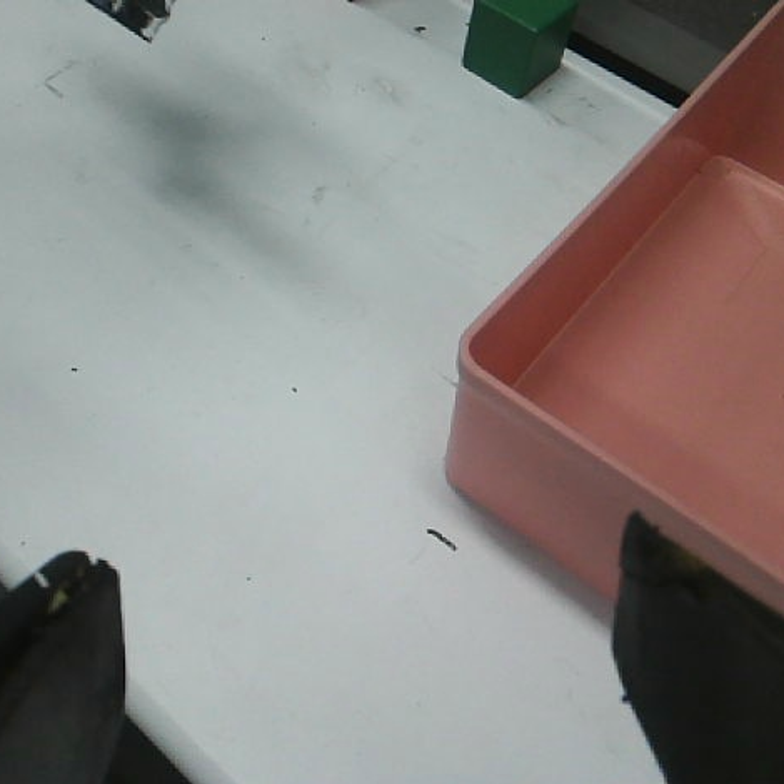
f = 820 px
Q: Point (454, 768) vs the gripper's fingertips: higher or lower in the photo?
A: In the photo, point (454, 768) appears lower than the gripper's fingertips.
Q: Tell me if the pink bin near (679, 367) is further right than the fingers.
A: Yes
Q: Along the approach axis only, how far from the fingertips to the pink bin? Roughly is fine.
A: Close to 30 cm.
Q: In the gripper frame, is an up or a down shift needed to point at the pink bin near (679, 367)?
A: Shift down.
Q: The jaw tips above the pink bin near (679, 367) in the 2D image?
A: No.
